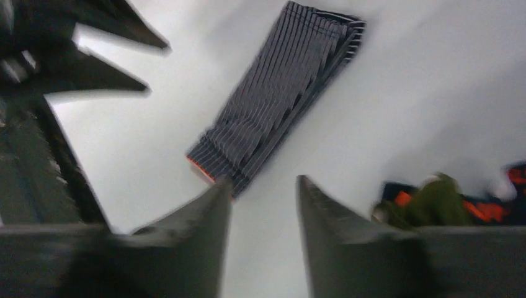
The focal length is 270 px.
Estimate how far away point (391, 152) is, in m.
0.290
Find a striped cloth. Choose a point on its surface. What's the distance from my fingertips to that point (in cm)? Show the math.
Where the fingertips would meet: pixel (264, 181), depth ≈ 14.9 cm
Striped cloth: pixel (311, 46), depth ≈ 31.0 cm
Forward = object depth − fingertip depth = 31.0 − 14.9 = 16.1 cm
Right of the fingertips ≈ 5.5 cm
Down from the fingertips ≈ -13.8 cm
Straight-line distance = √(forward² + right² + down²) = √(16.1² + 5.5² + (-13.8)²) = 21.9 cm
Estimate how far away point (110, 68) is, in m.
0.265
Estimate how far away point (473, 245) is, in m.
0.033
